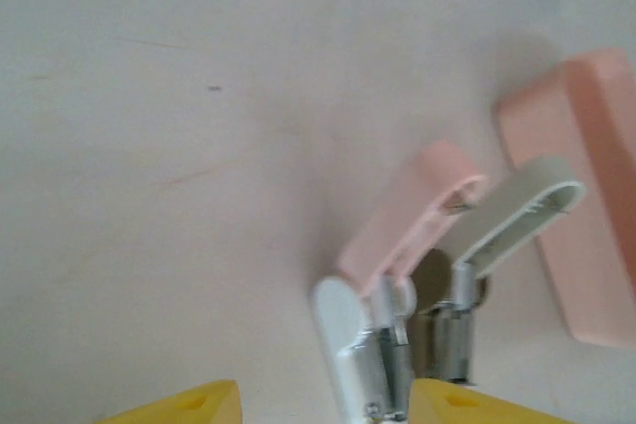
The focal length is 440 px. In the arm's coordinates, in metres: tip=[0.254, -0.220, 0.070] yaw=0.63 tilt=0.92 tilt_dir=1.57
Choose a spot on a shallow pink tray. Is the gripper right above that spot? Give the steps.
Shallow pink tray: at (602, 206)
Where the gripper would land: (214, 386)
Offset right in the image ≈ 0.194 m
Offset up in the image ≈ 0.083 m
Image right, in the arm's axes = (cos(yaw), sin(yaw)) = (cos(0.63), sin(0.63)) = (0.808, 0.589)
Image up, in the arm's axes = (-sin(yaw), cos(yaw)) = (-0.589, 0.808)
Move = offset right × image right + offset up × image up = 0.194 × (0.808, 0.589) + 0.083 × (-0.589, 0.808) = (0.108, 0.181) m
Goal = tip + move = (0.254, -0.220) + (0.108, 0.181) = (0.362, -0.039) m
Distance to move = √(0.108² + 0.181²) = 0.211 m
Lined up (within 0.02 m)? 0.211 ≥ 0.02, so no
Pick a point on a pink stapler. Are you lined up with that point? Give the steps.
Pink stapler: at (375, 346)
Where the gripper would land: (214, 386)
Offset right in the image ≈ 0.052 m
Offset up in the image ≈ 0.012 m
Image right, in the arm's axes = (cos(yaw), sin(yaw)) = (cos(0.63), sin(0.63)) = (0.808, 0.589)
Image up, in the arm's axes = (-sin(yaw), cos(yaw)) = (-0.589, 0.808)
Move = offset right × image right + offset up × image up = 0.052 × (0.808, 0.589) + 0.012 × (-0.589, 0.808) = (0.035, 0.040) m
Goal = tip + move = (0.254, -0.220) + (0.035, 0.040) = (0.289, -0.180) m
Distance to move = √(0.035² + 0.040²) = 0.053 m
Lined up (within 0.02 m)? 0.053 ≥ 0.02, so no
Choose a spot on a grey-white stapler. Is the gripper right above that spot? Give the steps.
Grey-white stapler: at (504, 232)
Where the gripper would land: (214, 386)
Offset right in the image ≈ 0.106 m
Offset up in the image ≈ 0.057 m
Image right, in the arm's axes = (cos(yaw), sin(yaw)) = (cos(0.63), sin(0.63)) = (0.808, 0.589)
Image up, in the arm's axes = (-sin(yaw), cos(yaw)) = (-0.589, 0.808)
Move = offset right × image right + offset up × image up = 0.106 × (0.808, 0.589) + 0.057 × (-0.589, 0.808) = (0.052, 0.108) m
Goal = tip + move = (0.254, -0.220) + (0.052, 0.108) = (0.306, -0.112) m
Distance to move = √(0.052² + 0.108²) = 0.120 m
Lined up (within 0.02 m)? 0.120 ≥ 0.02, so no
